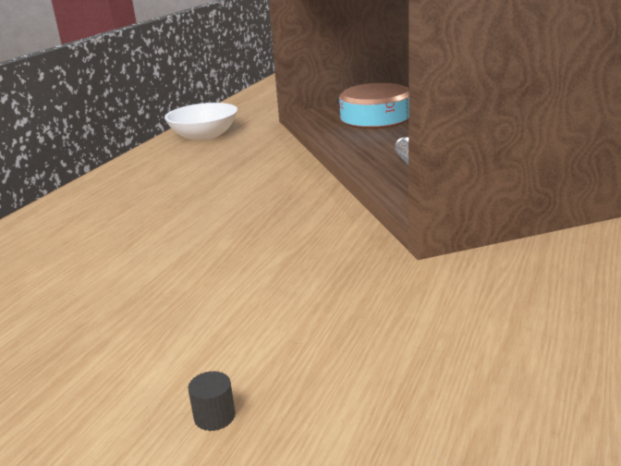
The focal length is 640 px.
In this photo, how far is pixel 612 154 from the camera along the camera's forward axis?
51.7 centimetres

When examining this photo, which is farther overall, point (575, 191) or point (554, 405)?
point (575, 191)

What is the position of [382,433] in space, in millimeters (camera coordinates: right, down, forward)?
(38, 105, 340)

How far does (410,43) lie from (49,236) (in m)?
0.369

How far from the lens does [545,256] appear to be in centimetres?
49.6

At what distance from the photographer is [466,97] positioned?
1.502ft

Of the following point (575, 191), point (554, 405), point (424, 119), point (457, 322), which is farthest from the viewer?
point (575, 191)

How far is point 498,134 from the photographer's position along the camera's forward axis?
47.8 cm

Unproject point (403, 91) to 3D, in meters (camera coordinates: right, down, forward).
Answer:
(0.109, -0.167, 0.765)

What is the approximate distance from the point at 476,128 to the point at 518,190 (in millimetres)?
68

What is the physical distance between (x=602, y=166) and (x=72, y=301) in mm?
425

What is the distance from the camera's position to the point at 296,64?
82.7 cm

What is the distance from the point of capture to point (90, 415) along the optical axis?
0.364 meters

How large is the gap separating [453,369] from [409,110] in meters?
0.187

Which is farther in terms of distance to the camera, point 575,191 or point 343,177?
point 343,177

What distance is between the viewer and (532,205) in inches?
20.27

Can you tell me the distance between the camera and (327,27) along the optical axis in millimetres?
820
